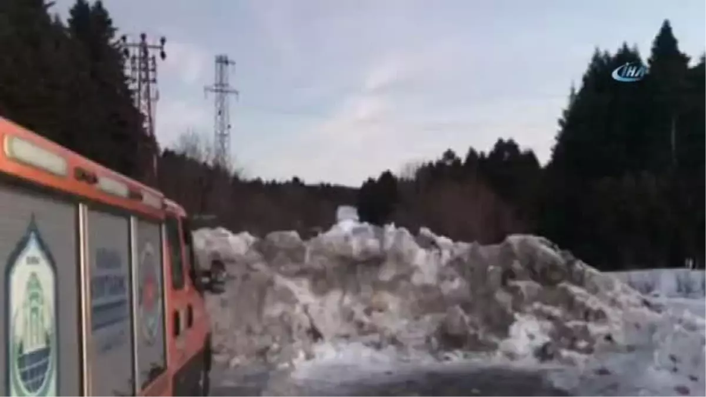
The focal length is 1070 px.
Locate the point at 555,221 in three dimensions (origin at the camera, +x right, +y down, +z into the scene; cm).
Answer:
(906, 103, 4775)

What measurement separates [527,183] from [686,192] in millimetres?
11964

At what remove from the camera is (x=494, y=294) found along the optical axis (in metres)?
22.0

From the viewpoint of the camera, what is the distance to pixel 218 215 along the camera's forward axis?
150ft

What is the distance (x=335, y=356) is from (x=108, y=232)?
14.3 meters

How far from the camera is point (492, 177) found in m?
58.2

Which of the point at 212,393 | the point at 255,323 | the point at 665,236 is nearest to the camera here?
the point at 212,393

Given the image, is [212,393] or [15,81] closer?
[212,393]

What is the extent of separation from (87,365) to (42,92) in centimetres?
3110

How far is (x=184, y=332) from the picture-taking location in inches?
324

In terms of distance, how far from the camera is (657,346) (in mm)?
19656

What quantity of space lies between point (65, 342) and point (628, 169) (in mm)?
45433

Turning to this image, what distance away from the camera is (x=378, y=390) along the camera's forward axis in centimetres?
1486

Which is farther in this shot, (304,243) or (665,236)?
(665,236)

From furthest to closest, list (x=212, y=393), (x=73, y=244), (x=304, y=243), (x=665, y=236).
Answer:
(x=665, y=236)
(x=304, y=243)
(x=212, y=393)
(x=73, y=244)

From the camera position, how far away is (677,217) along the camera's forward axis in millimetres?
42812

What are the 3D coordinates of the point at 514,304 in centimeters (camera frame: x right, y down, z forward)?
(331, 218, 2191)

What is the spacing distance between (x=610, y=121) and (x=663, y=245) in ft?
25.3

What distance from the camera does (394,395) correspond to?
14320mm

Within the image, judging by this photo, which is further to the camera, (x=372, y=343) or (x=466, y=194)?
(x=466, y=194)

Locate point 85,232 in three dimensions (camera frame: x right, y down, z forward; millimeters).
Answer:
(-1166, 146, 4648)

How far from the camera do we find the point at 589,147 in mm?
49094

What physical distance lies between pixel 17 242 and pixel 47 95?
32181 mm
